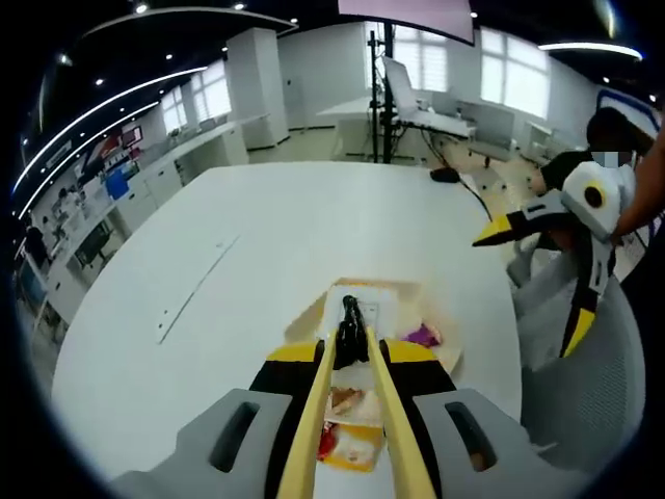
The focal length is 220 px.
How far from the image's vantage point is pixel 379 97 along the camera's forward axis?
1.36 meters

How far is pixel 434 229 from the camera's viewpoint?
0.43 m

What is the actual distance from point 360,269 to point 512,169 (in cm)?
338.2

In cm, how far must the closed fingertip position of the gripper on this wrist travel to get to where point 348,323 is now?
0.8

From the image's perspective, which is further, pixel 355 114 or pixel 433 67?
pixel 433 67

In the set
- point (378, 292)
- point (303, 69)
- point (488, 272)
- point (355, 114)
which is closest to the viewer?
point (378, 292)

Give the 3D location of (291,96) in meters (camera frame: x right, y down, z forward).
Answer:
(-1.207, -3.170, 3.727)

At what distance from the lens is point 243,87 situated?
9.495 feet

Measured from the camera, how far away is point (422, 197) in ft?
1.75

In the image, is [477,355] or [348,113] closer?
[477,355]

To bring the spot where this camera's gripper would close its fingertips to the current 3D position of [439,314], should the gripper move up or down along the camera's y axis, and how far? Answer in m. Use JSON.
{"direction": "down", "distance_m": 0.039}

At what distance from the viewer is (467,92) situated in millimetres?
2900

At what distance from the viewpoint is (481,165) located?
2464mm

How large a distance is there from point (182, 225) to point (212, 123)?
13.870 feet

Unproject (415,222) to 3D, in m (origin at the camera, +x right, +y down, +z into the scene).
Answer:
(0.143, -0.051, 0.455)

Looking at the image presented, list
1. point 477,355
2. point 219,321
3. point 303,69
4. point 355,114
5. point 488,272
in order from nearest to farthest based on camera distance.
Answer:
point 477,355
point 219,321
point 488,272
point 355,114
point 303,69

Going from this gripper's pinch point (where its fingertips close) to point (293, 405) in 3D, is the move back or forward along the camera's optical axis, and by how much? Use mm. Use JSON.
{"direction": "back", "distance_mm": 68}

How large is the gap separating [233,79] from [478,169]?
4.40m

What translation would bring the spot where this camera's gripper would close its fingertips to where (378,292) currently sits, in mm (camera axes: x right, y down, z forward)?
(25, -17, 33)

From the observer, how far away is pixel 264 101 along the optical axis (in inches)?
120.08

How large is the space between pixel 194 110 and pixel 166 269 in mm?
5632

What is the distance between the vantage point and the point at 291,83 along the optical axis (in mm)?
3529

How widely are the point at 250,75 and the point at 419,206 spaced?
162.59 inches

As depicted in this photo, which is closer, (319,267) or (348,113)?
(319,267)

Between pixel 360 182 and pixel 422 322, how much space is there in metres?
0.45

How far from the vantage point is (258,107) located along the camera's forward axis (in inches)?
123.68

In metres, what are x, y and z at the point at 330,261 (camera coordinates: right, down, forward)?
(-0.032, 0.026, 0.391)
